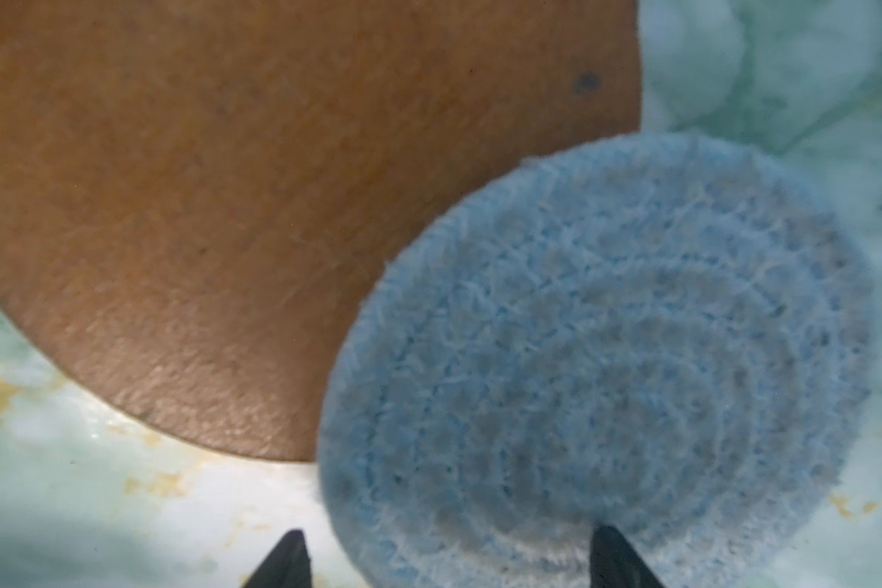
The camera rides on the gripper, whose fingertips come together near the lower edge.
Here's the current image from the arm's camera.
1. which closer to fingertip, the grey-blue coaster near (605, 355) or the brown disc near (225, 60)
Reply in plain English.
Out of the grey-blue coaster and the brown disc near (225, 60), the TCP is closer to the grey-blue coaster.
